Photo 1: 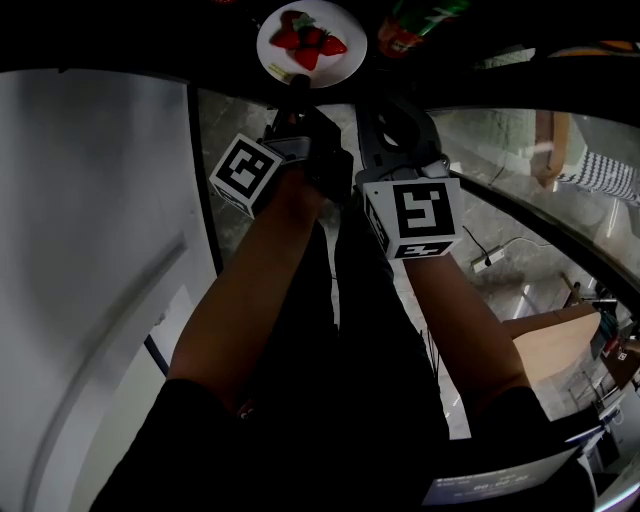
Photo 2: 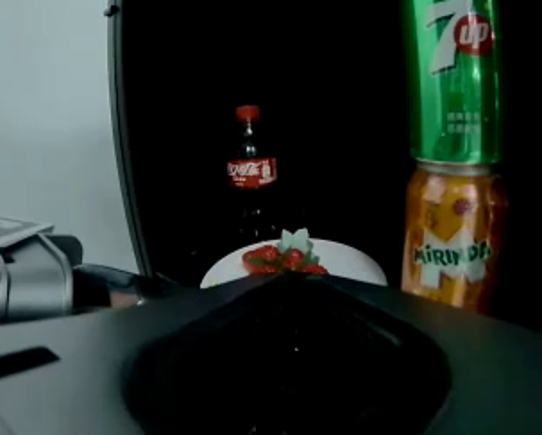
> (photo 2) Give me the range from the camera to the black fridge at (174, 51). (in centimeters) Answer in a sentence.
The distance between the lens and the black fridge at (174, 51) is 23.6 centimetres.
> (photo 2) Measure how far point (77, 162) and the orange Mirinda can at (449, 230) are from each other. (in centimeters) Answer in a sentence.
A straight line from point (77, 162) to the orange Mirinda can at (449, 230) would be 60.1 centimetres long.
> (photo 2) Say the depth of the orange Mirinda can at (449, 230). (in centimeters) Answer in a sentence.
The camera sees the orange Mirinda can at (449, 230) at a depth of 11.9 centimetres.
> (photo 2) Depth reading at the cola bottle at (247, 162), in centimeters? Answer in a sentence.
The distance from the camera to the cola bottle at (247, 162) is 29.0 centimetres.
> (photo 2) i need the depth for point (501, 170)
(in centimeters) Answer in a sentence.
The photo places point (501, 170) at a depth of 10.5 centimetres.
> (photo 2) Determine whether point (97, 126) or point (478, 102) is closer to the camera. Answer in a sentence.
Looking at point (97, 126) and point (478, 102), the camera sits closer to point (478, 102).
